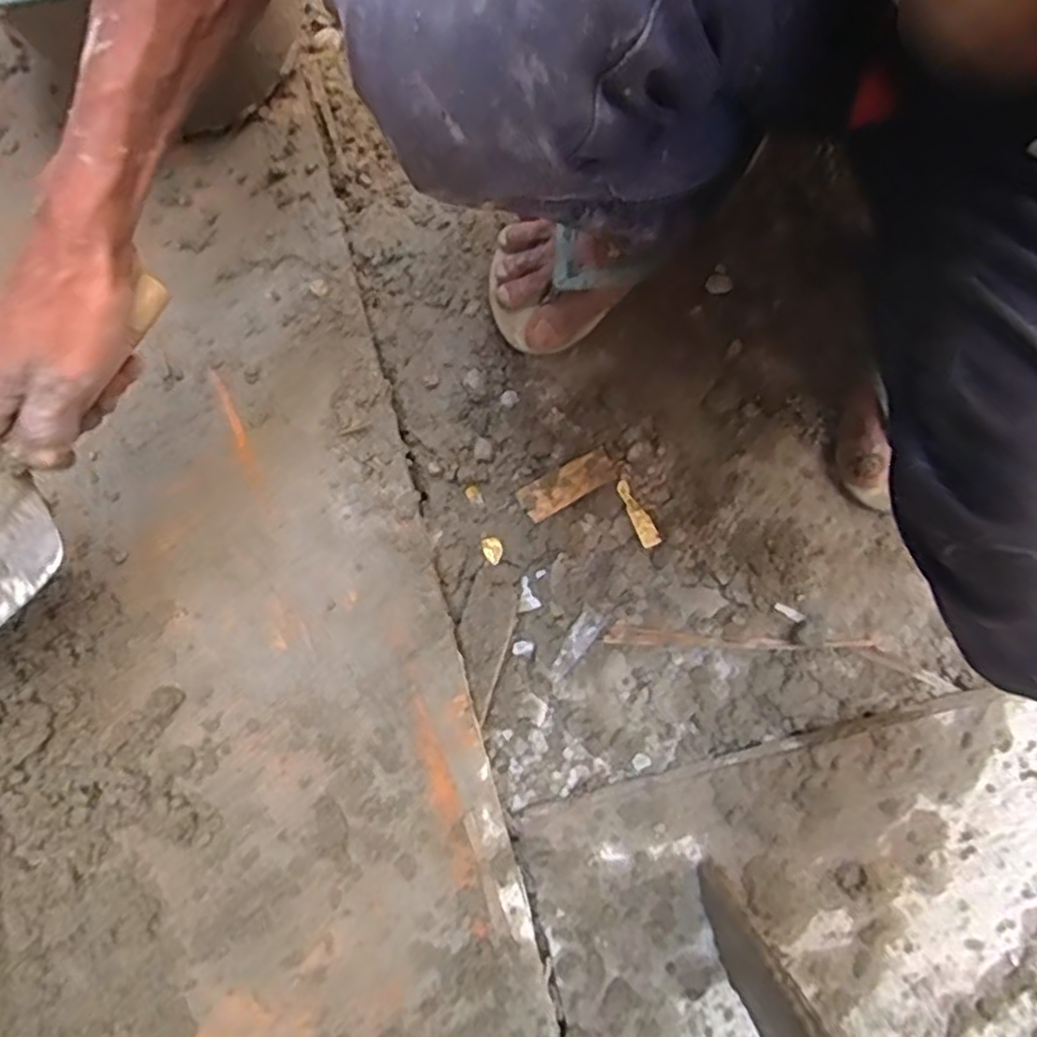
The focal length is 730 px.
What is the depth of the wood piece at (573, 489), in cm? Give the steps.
Endpoints: (524, 510), (615, 460)
Real size ≈ 8.4 cm
Apparent size = √((615 - 524)² + (510 - 460)²) = 104 px
Distance = focal length × real size / apparent size = 730 × 8.4 / 104 = 59.0 cm
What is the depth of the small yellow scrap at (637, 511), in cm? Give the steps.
Endpoints: (620, 478), (655, 548)
Real size ≈ 6.3 cm
Apparent size = √((655 - 620)² + (548 - 478)²) = 78 px
Distance = focal length × real size / apparent size = 730 × 6.3 / 78 = 59.0 cm
